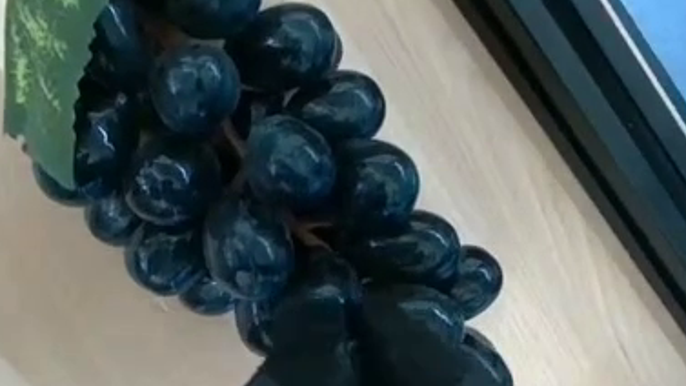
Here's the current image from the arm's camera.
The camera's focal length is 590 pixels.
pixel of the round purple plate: not in view
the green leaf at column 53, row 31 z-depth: 9.8 centimetres
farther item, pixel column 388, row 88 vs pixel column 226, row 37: pixel column 388, row 88
